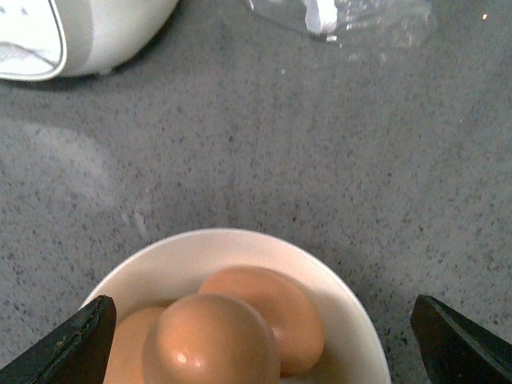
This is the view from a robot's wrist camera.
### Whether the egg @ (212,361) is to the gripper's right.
no

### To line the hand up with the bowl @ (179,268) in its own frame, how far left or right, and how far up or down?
left: 1.2 in, down: 1.0 in

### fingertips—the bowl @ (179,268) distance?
~2.6 in

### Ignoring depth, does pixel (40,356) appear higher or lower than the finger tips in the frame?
lower

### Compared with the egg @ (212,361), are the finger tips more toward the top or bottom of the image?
top

